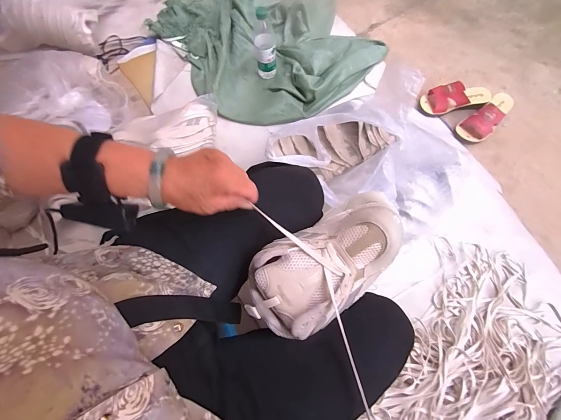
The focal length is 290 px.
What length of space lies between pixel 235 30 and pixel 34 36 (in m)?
0.665

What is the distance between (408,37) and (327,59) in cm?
38.3

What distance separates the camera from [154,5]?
1.122m

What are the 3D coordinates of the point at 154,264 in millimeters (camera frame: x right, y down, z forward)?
(-153, 66, 354)

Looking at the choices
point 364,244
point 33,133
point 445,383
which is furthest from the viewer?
point 445,383

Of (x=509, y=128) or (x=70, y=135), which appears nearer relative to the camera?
(x=70, y=135)

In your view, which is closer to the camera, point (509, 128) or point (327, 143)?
point (327, 143)

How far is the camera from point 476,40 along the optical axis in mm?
1064

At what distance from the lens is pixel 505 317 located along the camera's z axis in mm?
750

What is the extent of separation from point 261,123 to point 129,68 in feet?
1.736

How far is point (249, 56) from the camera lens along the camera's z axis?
99.0 centimetres

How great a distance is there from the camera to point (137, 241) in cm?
38.1

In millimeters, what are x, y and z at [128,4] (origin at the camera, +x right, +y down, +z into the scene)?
(-576, -778, 1102)

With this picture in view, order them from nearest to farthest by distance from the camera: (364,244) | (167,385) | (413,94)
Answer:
1. (167,385)
2. (364,244)
3. (413,94)

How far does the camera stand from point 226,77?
3.187 ft

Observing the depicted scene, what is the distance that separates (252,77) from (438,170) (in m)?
0.668

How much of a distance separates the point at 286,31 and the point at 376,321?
40.14 inches

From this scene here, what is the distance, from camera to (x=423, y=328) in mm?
734

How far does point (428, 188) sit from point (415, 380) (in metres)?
0.442

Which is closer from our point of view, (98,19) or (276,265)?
(276,265)

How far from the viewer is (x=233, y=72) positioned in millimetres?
977

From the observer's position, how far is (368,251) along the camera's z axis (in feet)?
1.153

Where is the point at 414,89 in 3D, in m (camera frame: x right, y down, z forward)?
(0.229, -0.206, 0.498)
